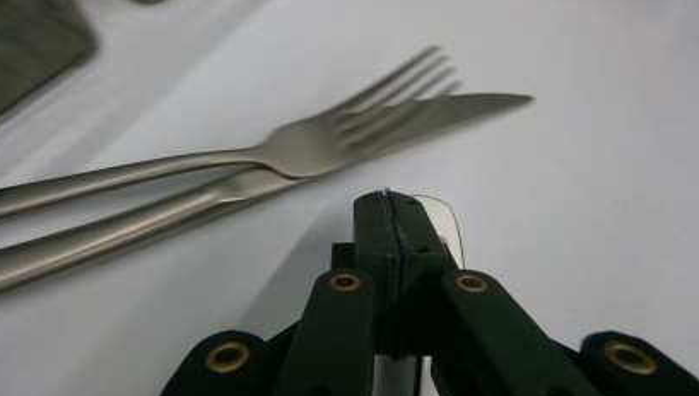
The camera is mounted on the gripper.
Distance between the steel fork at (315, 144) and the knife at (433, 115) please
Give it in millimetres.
Close to 46 millimetres.

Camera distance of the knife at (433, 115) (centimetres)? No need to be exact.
Somewhere near 14 centimetres.

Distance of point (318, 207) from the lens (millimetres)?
Maybe 117 millimetres.

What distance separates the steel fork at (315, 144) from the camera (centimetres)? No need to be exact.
Approximately 12 centimetres.

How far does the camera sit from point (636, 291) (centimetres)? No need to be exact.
Depth: 12 centimetres.

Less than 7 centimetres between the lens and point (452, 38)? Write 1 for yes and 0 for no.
0

